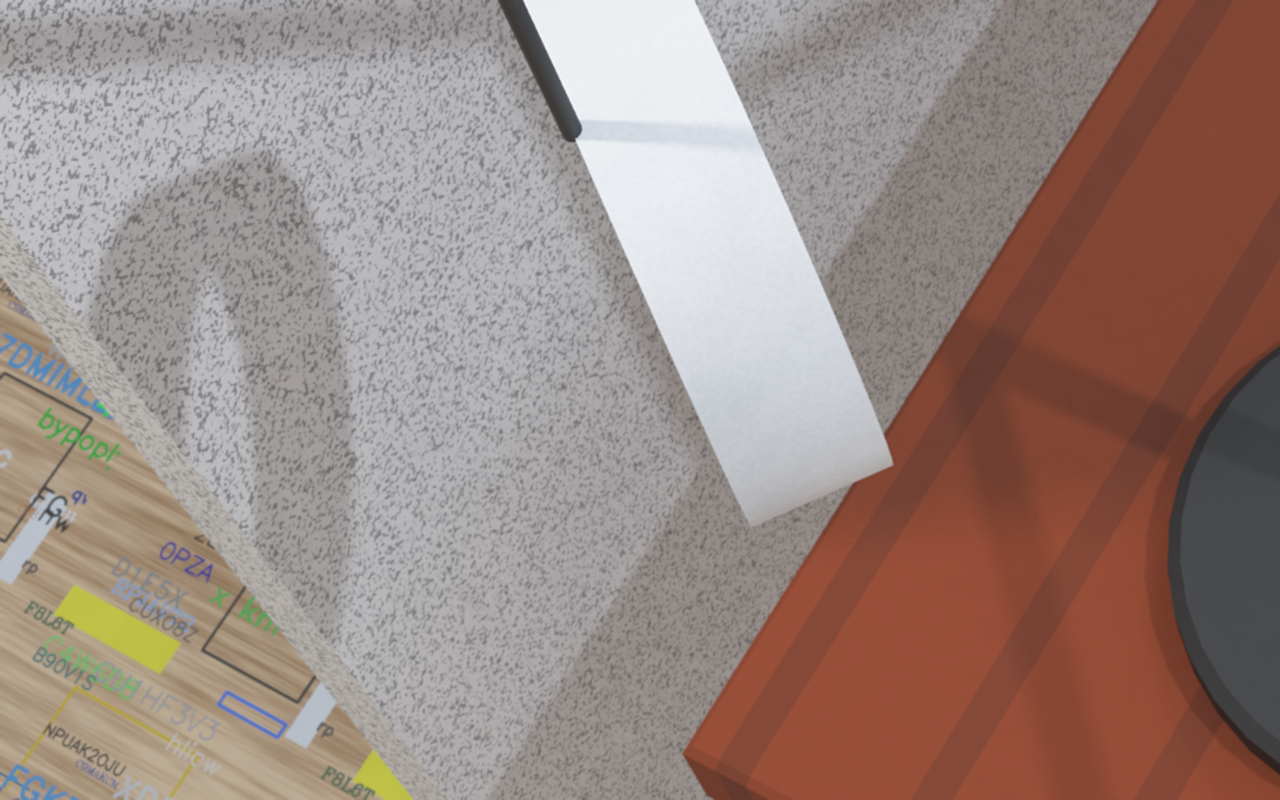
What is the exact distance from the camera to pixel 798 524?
1074 millimetres

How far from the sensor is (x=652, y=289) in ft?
1.74

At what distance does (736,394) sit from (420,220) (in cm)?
28.6

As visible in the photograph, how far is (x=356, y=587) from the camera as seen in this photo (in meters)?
0.86

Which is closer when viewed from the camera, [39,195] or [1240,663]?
[39,195]

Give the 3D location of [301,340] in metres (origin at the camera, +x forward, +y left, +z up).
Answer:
(0.792, 0.073, 0.013)

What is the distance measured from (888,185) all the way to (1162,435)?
240mm

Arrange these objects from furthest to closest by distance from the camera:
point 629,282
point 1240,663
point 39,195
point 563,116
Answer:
point 629,282
point 1240,663
point 39,195
point 563,116

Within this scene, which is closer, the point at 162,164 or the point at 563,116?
the point at 563,116

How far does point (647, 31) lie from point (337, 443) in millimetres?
298

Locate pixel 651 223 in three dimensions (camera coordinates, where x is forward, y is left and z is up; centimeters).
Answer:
(53.0, -0.2, 2.5)

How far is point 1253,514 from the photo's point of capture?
2.539 ft

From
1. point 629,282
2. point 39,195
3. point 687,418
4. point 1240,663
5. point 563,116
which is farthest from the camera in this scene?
point 687,418

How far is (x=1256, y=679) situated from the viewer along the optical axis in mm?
757

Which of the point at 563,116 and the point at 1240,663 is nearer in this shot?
the point at 563,116

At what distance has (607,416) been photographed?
3.069ft

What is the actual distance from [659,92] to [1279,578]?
0.28 metres

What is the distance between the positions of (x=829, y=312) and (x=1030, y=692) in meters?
0.27

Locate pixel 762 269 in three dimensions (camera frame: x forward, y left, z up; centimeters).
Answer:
(53.1, -1.8, 1.9)

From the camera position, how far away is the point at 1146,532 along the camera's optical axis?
793 millimetres

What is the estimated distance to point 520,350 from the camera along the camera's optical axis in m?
0.88

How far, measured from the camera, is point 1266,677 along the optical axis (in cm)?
75.7

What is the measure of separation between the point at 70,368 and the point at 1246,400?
1.26 m
